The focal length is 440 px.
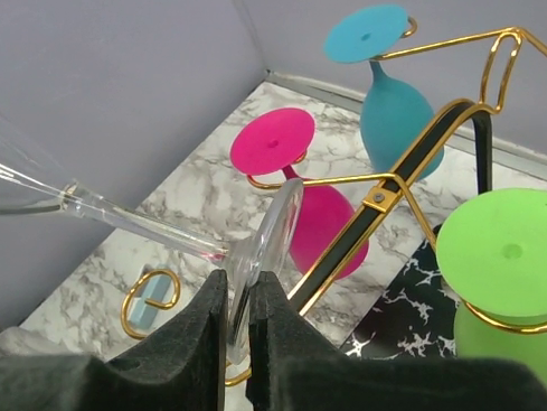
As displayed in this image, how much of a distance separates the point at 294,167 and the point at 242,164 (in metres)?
0.388

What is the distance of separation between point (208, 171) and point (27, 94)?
320mm

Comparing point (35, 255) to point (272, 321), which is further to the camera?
point (35, 255)

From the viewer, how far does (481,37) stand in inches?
13.23

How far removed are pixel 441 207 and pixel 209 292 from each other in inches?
21.07

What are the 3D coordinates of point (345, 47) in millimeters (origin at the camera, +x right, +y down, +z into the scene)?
(63, -139, 396)

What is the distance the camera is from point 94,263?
0.798 metres

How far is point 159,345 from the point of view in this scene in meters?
0.083

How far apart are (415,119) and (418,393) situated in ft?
1.423

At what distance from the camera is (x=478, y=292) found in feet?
0.726

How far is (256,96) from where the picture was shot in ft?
2.963

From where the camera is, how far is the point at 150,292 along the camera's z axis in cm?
66.6

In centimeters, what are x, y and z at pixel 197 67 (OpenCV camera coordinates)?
(-14.8, -26.7, 86.3)

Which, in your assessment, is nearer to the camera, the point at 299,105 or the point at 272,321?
the point at 272,321

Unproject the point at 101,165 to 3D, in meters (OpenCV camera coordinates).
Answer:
(-0.320, -0.075, 0.812)

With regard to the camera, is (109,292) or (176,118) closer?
(109,292)

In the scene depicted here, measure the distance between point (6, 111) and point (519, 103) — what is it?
73.6cm

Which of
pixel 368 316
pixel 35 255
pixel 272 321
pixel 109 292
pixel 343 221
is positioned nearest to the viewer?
pixel 272 321

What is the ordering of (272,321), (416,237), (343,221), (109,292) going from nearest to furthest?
(272,321)
(343,221)
(416,237)
(109,292)

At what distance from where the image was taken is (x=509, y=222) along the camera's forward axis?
23.7 centimetres

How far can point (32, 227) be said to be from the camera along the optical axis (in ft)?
2.542

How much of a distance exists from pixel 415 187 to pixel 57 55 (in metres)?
0.587

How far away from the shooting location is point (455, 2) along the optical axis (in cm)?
52.3
